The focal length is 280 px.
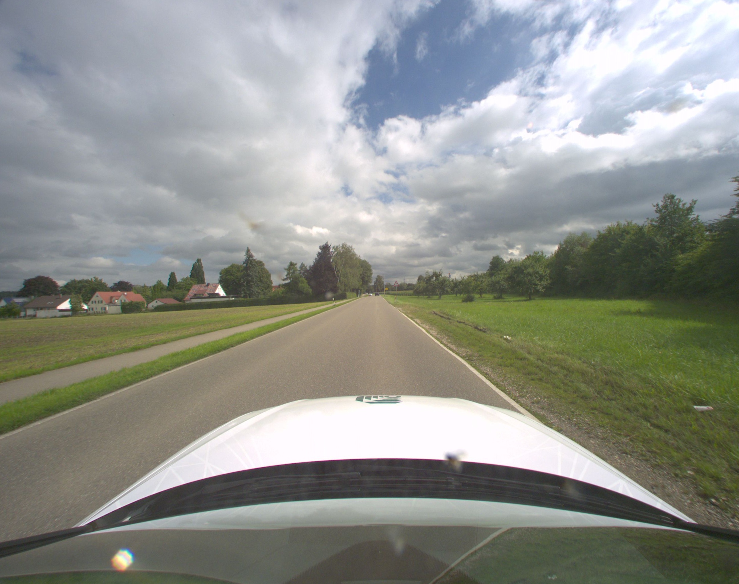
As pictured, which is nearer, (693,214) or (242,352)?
(242,352)

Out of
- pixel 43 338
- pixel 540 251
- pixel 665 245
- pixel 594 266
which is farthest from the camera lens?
pixel 540 251

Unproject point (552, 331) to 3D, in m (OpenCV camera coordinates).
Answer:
(5.37, 1.24, 8.35)

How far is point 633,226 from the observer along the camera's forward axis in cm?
3841

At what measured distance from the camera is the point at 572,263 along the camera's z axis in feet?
165

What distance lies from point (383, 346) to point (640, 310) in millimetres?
19870

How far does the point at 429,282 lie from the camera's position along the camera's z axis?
61112mm

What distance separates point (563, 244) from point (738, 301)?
39590mm

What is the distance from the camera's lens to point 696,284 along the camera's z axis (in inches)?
915

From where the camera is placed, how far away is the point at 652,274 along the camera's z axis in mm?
29356

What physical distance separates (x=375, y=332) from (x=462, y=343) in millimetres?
3404

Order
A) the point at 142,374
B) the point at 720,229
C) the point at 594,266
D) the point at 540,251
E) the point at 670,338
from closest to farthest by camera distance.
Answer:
the point at 142,374
the point at 670,338
the point at 720,229
the point at 594,266
the point at 540,251

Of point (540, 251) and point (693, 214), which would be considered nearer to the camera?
point (693, 214)

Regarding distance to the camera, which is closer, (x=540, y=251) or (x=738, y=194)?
(x=738, y=194)

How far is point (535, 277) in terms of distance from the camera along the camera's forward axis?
39.5 meters

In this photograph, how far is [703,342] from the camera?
19.5 feet

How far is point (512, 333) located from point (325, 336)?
6224 mm

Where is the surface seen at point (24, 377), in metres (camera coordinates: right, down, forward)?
(-10.08, 2.47, 7.95)

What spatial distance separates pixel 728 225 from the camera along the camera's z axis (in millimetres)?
16970

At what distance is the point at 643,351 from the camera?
18.3ft

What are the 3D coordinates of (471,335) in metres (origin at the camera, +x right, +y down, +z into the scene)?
(3.24, 1.50, 9.28)

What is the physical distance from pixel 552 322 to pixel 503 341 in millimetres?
3492

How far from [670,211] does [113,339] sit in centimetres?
5517
